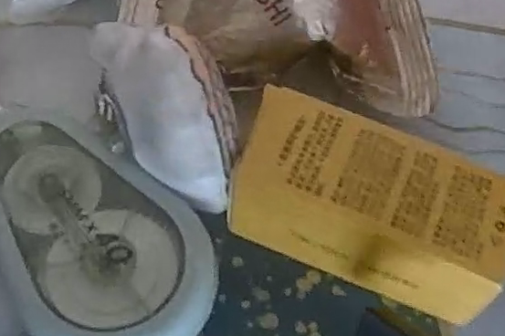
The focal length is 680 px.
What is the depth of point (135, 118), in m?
0.164
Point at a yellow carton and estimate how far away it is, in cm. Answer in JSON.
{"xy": [394, 215], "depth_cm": 15.4}
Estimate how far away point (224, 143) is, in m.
0.161
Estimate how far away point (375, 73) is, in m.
0.191
